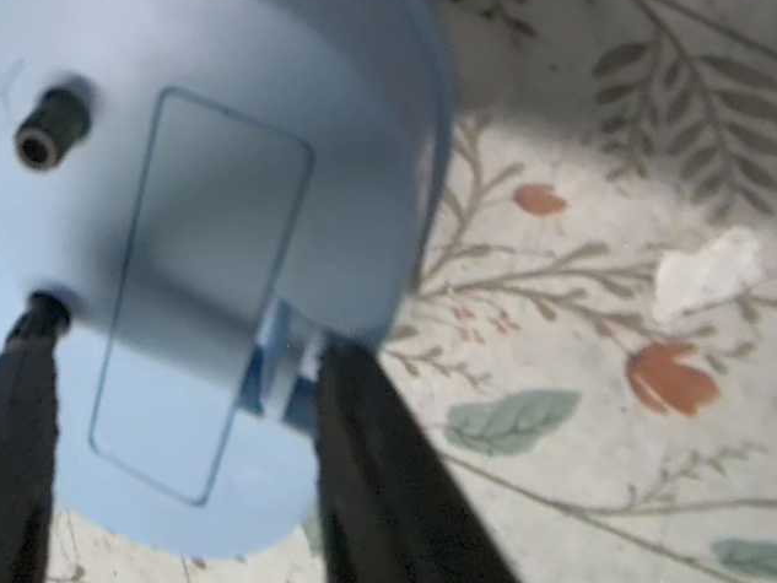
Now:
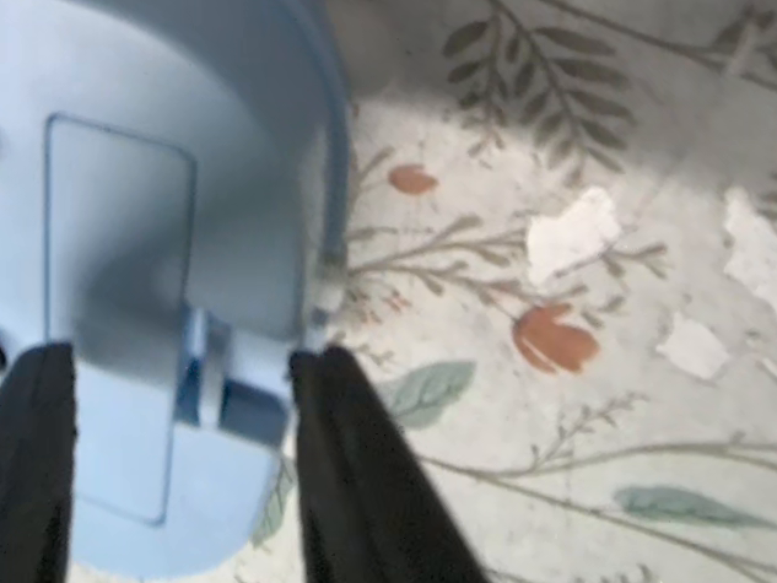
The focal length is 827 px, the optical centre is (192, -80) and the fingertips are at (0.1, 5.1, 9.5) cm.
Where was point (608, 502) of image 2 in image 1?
[704, 552]
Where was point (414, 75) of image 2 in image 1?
[557, 92]
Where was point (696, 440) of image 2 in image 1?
out of view
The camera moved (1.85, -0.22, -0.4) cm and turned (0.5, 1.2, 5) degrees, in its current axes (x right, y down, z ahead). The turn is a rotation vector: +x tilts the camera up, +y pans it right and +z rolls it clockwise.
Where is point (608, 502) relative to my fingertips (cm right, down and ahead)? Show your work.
In image 1: (704, 552)
Lens distortion: small
Without the rotation = (704, 552) rotated by (-0.5, -1.2, -5) degrees = (736, 509)
Shift in x = 736 - 608 = 128 px
Pixels from centre = 736 - 192 = 544 px
Depth = (focal length · move right - pixels from centre · move ahead) / shift = (827 · 1.85 - 544 · (-0.4)) / 128 = (1529.95 - (-217.6)) / 128 = 1747.55 / 128 = 13.7 cm
Right of the camera ≈ 6.9 cm
Down from the camera ≈ 9.0 cm
From the fingertips = (right, down, depth) - fingertips = (6.9, 9.0, 13.7) - (0.1, 5.1, 9.5) = (6.8, 3.9, 4.2) cm
If I closed now, would that point be between the fingertips? no
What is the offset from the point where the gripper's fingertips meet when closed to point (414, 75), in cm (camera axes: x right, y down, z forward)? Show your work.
In image 1: (557, 92)
Lens distortion: small
Without the rotation = (557, 92) rotated by (-0.5, -1.2, -5) degrees = (551, 66)
Shift in x = 551 - 414 = 137 px
Pixels from centre = 551 - 192 = 359 px
Depth = (focal length · move right - pixels from centre · move ahead) / shift = (827 · 1.85 - 359 · (-0.4)) / 137 = (1529.95 - (-143.6)) / 137 = 1673.55 / 137 = 12.2 cm
Right of the camera ≈ 3.3 cm
Down from the camera ≈ 2.1 cm
From the fingertips = (right, down, depth) - fingertips = (3.3, 2.1, 12.2) - (0.1, 5.1, 9.5) = (3.2, -3.0, 2.7) cm
If I closed now, would that point be between the fingertips? no
